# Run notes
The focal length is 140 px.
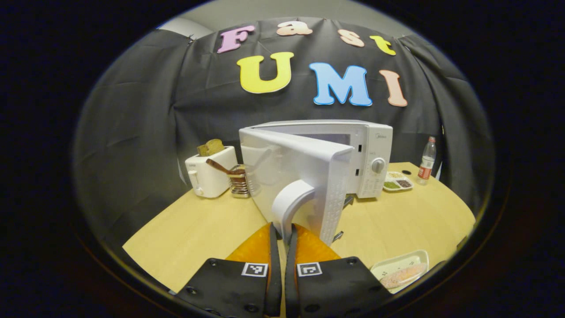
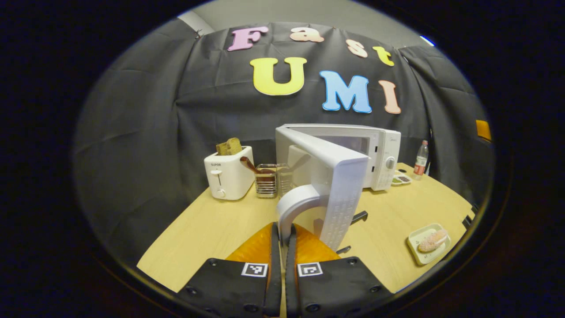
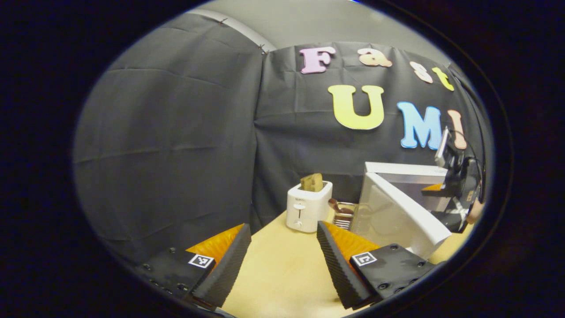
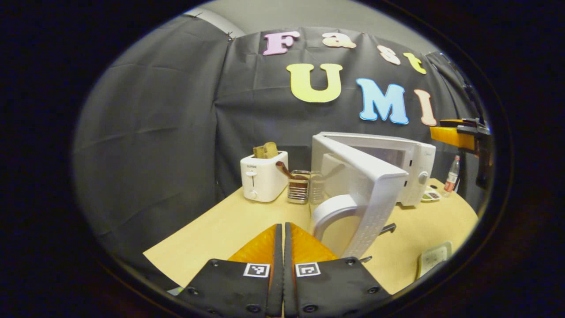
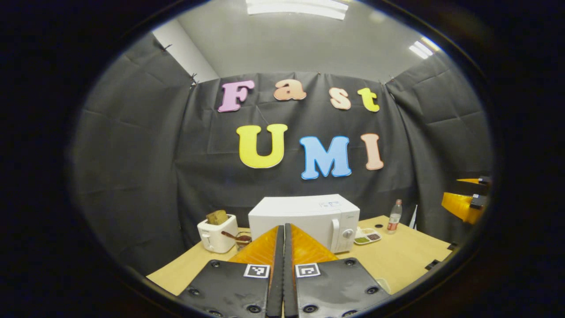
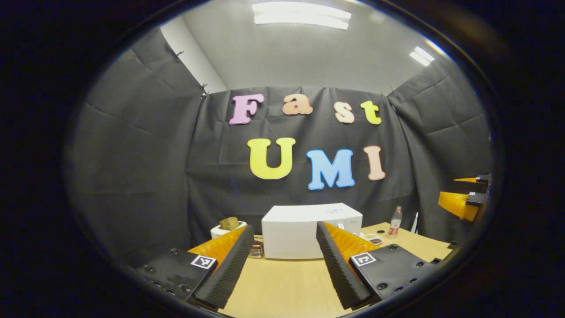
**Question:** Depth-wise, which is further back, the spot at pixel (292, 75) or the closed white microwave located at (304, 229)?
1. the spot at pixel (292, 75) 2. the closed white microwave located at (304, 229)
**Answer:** 1.

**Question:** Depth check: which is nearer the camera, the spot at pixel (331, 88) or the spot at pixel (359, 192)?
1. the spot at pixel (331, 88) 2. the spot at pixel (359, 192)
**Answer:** 2.

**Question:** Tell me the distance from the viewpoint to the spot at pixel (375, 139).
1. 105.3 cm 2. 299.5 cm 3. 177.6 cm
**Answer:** 1.

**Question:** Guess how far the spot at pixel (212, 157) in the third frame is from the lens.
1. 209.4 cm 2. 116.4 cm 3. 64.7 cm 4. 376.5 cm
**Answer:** 3.

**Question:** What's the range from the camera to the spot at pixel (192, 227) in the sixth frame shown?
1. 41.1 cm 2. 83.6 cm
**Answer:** 2.

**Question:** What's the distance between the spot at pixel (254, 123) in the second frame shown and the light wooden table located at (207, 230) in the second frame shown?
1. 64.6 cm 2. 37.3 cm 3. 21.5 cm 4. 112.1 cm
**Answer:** 1.

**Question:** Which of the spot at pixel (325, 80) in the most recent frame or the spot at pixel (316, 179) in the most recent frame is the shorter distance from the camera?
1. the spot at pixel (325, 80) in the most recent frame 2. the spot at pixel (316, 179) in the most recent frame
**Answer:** 2.

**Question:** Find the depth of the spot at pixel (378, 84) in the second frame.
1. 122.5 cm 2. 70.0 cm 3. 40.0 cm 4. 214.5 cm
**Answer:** 2.

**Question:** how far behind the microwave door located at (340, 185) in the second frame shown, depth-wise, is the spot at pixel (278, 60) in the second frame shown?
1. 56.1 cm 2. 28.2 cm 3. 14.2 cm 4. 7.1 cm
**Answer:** 1.

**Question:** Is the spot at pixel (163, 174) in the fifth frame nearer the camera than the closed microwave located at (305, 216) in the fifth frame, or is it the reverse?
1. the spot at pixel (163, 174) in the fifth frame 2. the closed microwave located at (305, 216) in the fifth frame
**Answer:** 2.

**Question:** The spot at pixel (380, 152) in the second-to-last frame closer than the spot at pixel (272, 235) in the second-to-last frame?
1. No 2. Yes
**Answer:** 1.

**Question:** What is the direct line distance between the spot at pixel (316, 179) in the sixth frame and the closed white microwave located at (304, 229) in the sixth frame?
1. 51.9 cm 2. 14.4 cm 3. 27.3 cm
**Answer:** 1.

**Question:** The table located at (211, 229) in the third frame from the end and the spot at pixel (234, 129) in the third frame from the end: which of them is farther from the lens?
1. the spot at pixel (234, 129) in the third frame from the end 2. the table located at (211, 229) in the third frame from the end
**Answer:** 1.

